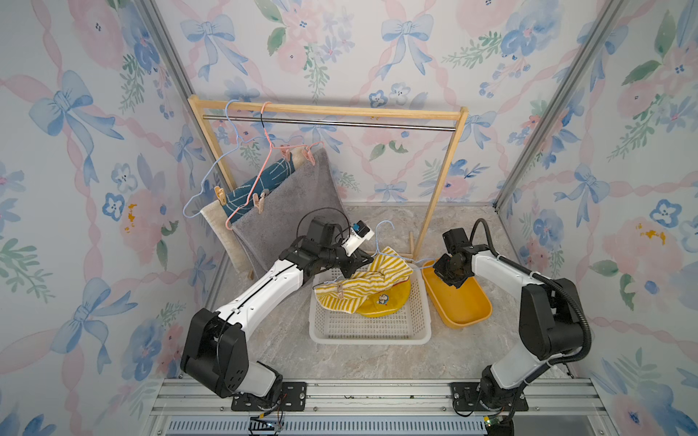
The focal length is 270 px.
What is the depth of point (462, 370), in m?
0.806
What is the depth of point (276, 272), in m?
0.549
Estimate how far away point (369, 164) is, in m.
1.113
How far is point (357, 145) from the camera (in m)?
1.049
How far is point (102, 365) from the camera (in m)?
0.587
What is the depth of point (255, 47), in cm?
80.0
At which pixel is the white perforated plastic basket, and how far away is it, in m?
(411, 324), 0.875 m
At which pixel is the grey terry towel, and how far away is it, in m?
(311, 192), 0.850 m
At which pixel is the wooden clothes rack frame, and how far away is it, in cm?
(196, 103), 60.3 cm
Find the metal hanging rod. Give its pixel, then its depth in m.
(215, 117), 0.632 m
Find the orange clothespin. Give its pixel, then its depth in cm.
(220, 192), 66.6 cm
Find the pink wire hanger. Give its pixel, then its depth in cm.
(248, 202), 65.5 cm
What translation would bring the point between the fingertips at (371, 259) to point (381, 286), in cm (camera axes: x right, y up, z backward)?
3.1, -8.3, -2.1
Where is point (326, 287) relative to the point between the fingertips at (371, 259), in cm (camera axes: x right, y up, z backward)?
-13.2, -8.6, -1.1
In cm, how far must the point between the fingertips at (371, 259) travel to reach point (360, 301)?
16.0
